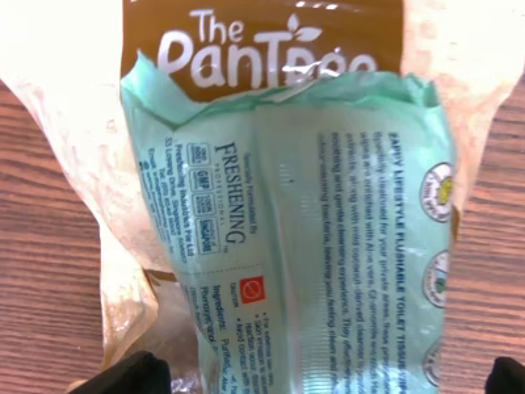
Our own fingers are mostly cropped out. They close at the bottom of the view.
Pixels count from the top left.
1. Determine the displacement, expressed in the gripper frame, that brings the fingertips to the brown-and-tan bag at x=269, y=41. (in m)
0.011 left, then 0.067 up, then 0.036 forward
